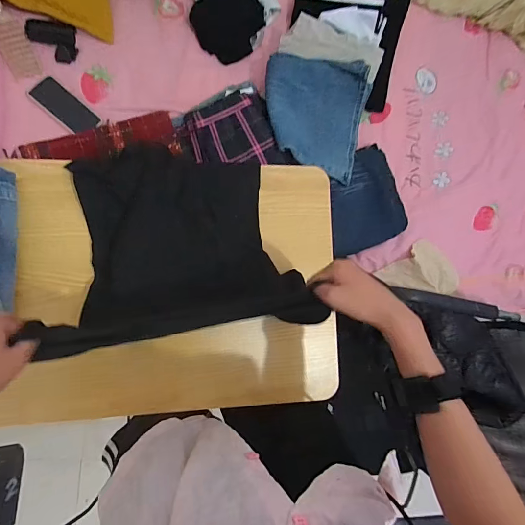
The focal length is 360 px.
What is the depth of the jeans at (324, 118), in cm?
86.5
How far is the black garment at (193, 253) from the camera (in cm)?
52.7
